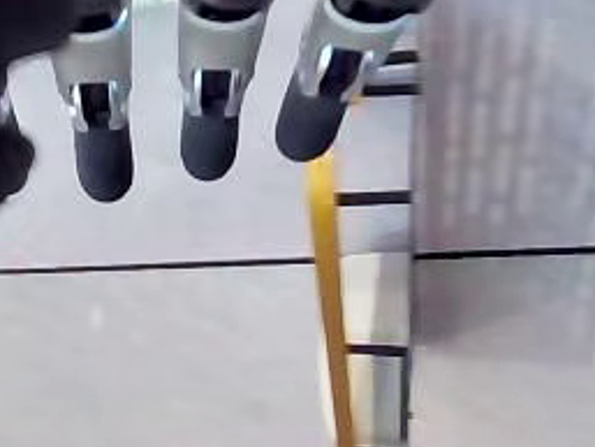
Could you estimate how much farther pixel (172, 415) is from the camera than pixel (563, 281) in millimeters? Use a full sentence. Measured from the camera, pixel (172, 415) sits behind pixel (563, 281) by 84 mm.
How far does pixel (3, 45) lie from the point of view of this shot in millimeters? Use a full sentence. The distance between the camera and pixel (3, 45) comes out to 61 mm.
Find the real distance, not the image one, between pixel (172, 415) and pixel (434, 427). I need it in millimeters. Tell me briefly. The distance separating pixel (172, 415) and pixel (434, 427) is roughly 221 mm.
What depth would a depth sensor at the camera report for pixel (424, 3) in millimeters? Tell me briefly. The camera is separated from pixel (424, 3) by 112 mm.
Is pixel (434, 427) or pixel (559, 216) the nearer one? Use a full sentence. Between pixel (434, 427) and pixel (559, 216), the one more in the foreground is pixel (559, 216).
